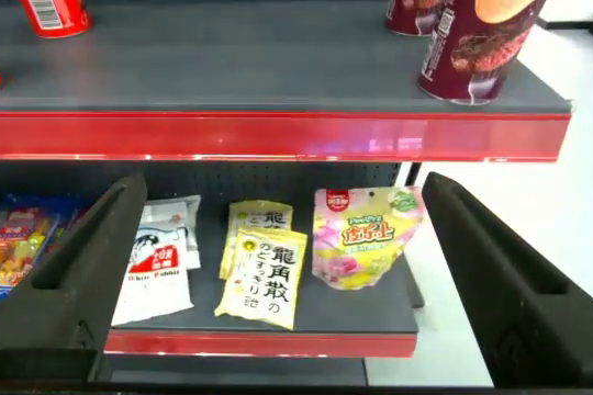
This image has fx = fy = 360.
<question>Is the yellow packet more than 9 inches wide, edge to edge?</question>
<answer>No</answer>
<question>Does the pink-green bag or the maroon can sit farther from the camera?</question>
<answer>The pink-green bag</answer>
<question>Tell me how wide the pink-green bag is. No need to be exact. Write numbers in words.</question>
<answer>Six inches</answer>
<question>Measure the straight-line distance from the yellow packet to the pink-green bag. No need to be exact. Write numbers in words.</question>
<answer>Seven inches</answer>
